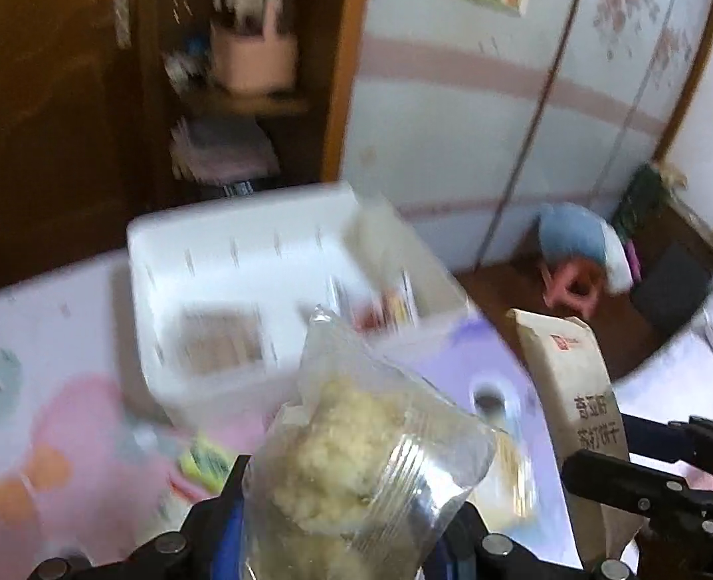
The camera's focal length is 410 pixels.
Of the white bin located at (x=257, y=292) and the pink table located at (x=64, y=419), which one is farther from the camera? The more distant is the white bin.
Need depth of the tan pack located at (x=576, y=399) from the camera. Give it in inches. I'd estimate 6.1 in.
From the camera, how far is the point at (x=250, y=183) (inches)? About 47.1 in from the camera.
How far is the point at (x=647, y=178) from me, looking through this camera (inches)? Estimated at 74.2 in.
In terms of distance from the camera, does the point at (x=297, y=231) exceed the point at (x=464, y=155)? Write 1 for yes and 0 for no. 0
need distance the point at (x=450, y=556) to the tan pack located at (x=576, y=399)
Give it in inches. About 4.4 in, straight-line.
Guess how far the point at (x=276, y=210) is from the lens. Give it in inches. 20.0 in or so.
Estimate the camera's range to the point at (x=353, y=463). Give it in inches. The point at (x=353, y=463) sits about 3.2 in away.
